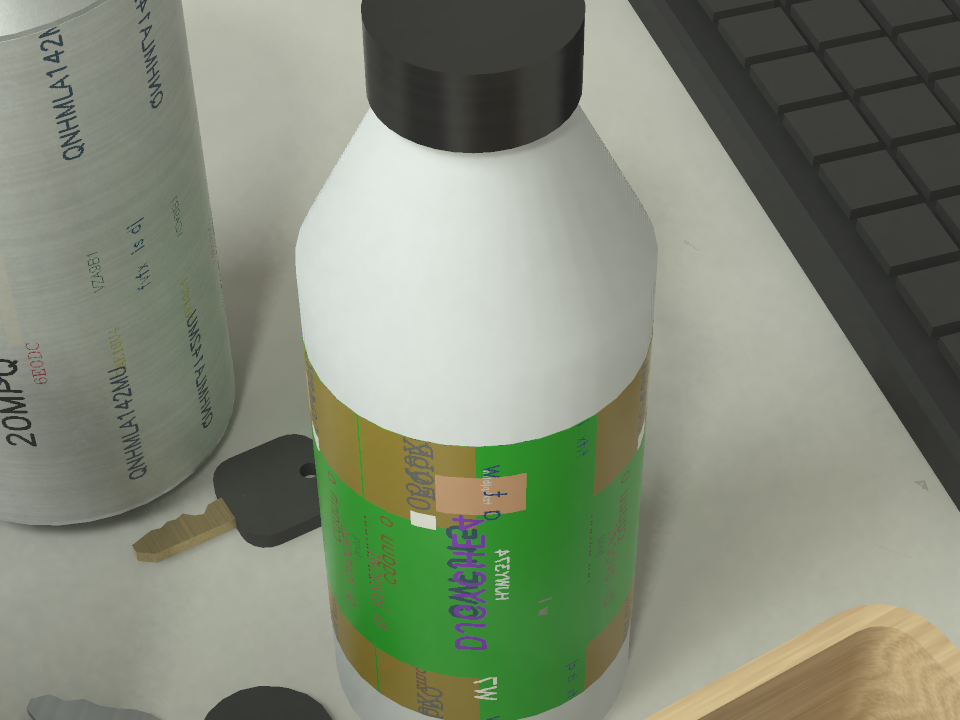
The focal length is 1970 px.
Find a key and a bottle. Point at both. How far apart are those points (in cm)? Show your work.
Key: at (249, 501), depth ≈ 38.6 cm
Bottle: at (478, 371), depth ≈ 27.5 cm
Offset across the image ≈ 5.2 cm
Depth offset = 38.6 − 27.5 = 11.1 cm
Total distance = √(offset across the image² + depth offset²) = √(5.2² + 11.1²) = 12.3 cm
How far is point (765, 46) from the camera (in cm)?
46.6
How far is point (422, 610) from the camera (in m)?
0.32
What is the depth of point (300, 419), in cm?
40.6
